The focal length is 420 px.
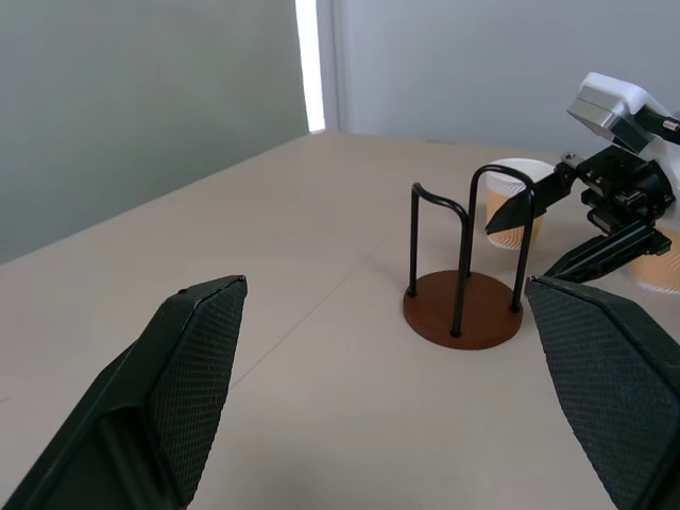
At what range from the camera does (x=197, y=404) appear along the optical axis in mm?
73

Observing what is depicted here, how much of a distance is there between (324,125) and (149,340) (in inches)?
39.42

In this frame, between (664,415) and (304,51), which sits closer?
(664,415)

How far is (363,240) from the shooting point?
0.47m

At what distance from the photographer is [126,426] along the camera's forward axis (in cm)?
5.8

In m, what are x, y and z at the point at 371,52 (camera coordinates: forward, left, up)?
(0.918, -0.070, 0.452)

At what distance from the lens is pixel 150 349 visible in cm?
6.6

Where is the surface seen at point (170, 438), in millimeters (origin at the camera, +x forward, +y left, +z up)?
(64, 26, -28)

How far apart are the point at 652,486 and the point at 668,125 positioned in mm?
246

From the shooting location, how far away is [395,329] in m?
0.34

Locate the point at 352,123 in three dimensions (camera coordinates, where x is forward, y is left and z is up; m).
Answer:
(1.007, -0.030, 0.321)

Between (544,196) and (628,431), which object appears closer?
(628,431)

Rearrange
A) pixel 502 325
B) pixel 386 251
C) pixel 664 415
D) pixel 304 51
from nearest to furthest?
pixel 664 415 → pixel 502 325 → pixel 386 251 → pixel 304 51

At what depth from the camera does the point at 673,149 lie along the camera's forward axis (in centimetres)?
25.9

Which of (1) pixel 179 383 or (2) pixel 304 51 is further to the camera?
(2) pixel 304 51

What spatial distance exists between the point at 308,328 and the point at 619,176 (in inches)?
10.12

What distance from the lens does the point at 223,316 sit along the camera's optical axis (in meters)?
0.09

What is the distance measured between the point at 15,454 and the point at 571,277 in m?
0.39

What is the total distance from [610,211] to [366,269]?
8.38 inches

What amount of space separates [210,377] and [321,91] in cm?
98.8

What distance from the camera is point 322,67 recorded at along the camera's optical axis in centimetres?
95.6

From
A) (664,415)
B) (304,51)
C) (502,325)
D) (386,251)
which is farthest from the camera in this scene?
(304,51)

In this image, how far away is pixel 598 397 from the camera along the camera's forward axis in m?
0.08
